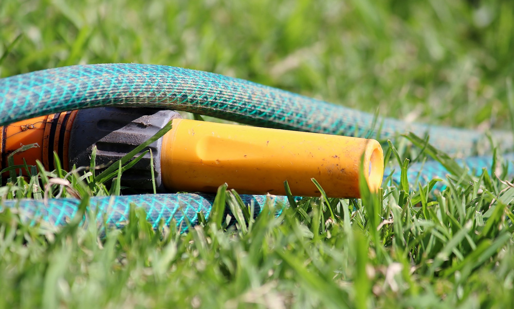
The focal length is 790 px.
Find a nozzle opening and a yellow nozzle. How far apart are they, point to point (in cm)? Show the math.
Nozzle opening: pixel (375, 168), depth ≈ 27.1 cm
Yellow nozzle: pixel (265, 160), depth ≈ 26.7 cm
Gap in the image plane ≈ 3.8 cm
Depth gap = 27.1 − 26.7 = 0.4 cm
Distance = √(gap in the image plane² + depth gap²) = √(3.8² + 0.4²) = 3.8 cm
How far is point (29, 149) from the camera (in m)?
0.29
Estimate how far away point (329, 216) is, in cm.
28.4
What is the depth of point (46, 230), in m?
0.25
